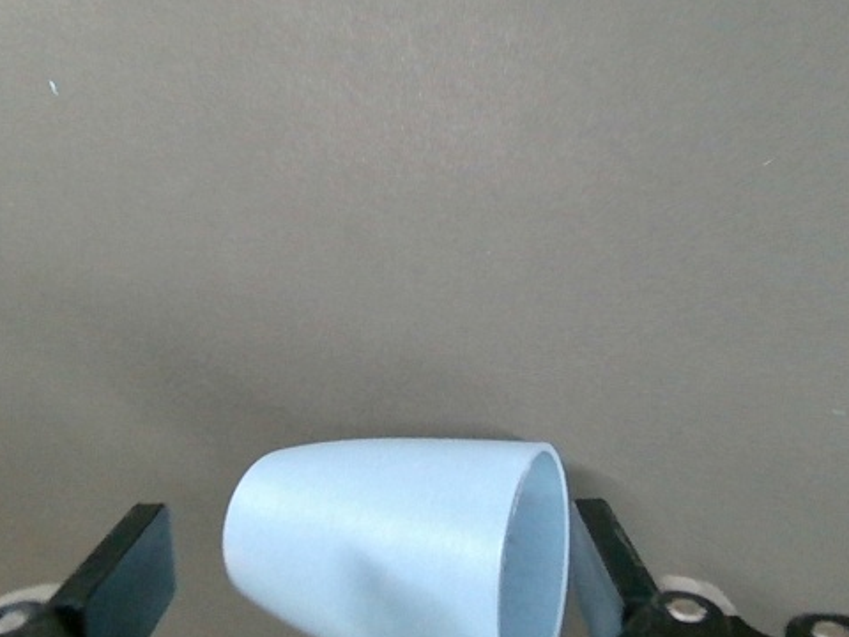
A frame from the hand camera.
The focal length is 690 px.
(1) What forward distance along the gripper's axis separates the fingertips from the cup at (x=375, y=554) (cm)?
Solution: 3.6 cm
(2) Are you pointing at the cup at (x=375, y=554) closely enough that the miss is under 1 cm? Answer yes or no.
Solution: no
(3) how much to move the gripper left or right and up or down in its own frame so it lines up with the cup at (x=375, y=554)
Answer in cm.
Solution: 0.2 cm left, 2.0 cm down
